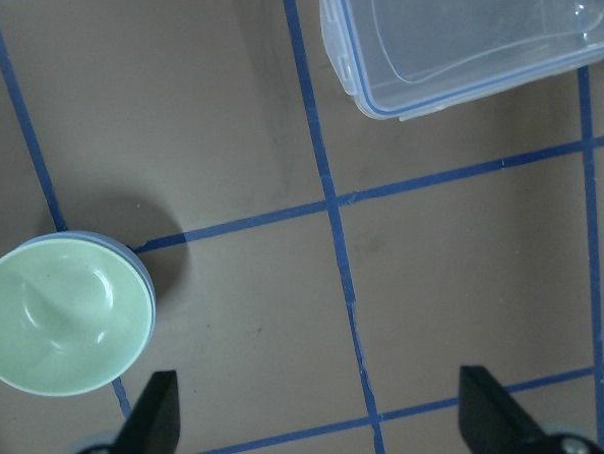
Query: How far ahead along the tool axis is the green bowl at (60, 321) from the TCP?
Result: roughly 26.8 centimeters
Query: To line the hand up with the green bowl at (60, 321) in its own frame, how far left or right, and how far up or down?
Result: left by 21.6 centimeters, down by 7.5 centimeters
